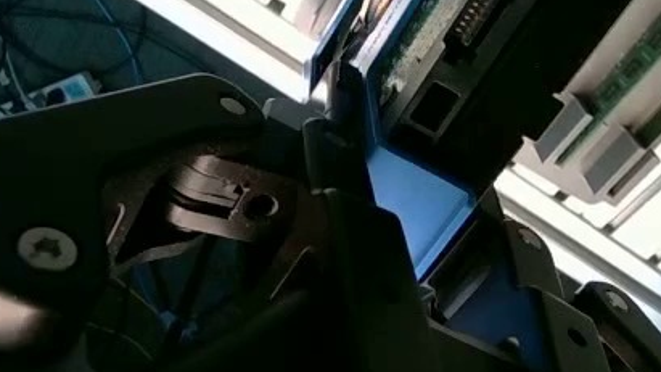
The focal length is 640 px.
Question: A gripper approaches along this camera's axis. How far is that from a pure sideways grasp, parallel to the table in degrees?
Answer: 59 deg

